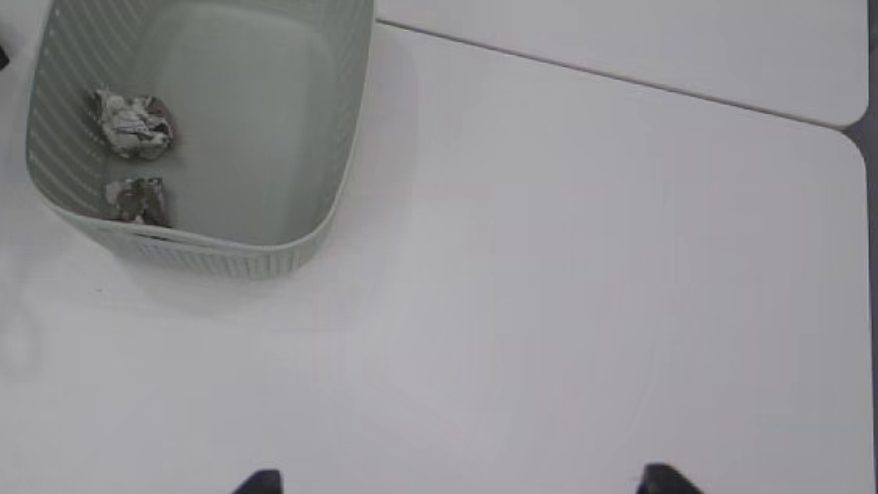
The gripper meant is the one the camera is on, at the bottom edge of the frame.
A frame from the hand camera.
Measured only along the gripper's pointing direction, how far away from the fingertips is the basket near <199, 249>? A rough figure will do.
About 0.26 m.
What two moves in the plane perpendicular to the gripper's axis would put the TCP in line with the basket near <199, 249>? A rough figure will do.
0.12 m to the left; 0.05 m down.
